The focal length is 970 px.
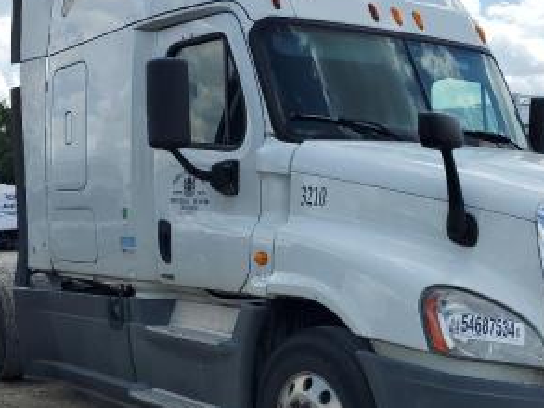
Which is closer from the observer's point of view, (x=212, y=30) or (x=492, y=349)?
(x=492, y=349)

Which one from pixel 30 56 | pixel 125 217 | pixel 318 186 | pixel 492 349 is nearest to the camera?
pixel 492 349

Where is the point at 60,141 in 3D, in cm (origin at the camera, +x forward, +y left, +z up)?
(771, 164, 47)

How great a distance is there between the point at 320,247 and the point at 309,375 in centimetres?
67

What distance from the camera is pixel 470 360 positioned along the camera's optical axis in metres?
4.27

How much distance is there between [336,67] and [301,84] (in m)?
0.26

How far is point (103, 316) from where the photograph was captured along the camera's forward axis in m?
7.04

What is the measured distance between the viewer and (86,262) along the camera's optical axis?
738 cm

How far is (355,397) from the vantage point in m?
4.62

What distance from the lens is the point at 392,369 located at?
4.40m

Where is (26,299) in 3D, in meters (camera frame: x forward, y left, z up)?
(8.25, 2.06, -0.81)

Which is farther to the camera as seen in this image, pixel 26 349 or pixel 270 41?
pixel 26 349

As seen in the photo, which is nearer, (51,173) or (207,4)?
(207,4)

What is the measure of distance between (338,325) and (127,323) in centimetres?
223

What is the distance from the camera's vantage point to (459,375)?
4223mm

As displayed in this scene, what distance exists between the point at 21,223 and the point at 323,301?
4503mm

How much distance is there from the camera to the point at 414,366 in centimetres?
435

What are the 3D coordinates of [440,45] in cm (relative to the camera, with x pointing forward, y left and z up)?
(622, -108, 100)

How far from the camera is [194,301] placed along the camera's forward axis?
630 centimetres

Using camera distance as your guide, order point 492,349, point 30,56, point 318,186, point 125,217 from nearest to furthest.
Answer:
point 492,349 < point 318,186 < point 125,217 < point 30,56

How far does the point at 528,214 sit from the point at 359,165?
1012 millimetres

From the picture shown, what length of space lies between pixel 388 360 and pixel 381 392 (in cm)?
16

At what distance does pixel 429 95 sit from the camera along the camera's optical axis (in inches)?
229
